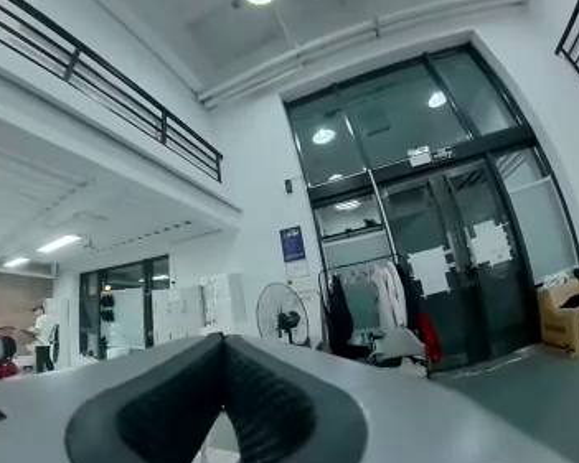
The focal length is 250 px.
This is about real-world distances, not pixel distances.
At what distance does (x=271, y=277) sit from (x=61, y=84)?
10.407ft

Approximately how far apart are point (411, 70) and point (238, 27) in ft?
10.470

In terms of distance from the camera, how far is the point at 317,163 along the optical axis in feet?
12.991

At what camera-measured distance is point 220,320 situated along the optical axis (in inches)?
122.61

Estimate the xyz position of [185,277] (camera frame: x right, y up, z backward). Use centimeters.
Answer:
(-165.3, -78.1, -377.9)

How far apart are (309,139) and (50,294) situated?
729.4cm

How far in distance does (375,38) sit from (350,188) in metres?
2.657

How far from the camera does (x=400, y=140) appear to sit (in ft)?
12.151

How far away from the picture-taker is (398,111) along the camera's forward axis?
3.796 meters

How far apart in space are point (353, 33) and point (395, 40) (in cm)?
77.5

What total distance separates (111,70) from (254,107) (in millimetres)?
2598

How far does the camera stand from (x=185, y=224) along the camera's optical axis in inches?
154.18

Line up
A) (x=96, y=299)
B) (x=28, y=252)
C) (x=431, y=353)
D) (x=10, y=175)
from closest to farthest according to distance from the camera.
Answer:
1. (x=10, y=175)
2. (x=431, y=353)
3. (x=28, y=252)
4. (x=96, y=299)

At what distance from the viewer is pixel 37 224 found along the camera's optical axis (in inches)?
93.53

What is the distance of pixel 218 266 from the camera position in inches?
144.36

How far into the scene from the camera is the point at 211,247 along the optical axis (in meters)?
3.755

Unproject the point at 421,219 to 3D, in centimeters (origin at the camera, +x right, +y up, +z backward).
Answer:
(182.3, 13.8, -341.1)

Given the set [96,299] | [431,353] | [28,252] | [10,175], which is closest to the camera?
[10,175]

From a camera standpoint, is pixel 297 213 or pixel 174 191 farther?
pixel 297 213

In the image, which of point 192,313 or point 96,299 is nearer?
point 192,313

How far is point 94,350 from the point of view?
14.236 ft

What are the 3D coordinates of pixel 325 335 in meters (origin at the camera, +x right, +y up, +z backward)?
(0.480, -1.282, -3.079)

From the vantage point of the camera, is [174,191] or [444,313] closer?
[174,191]
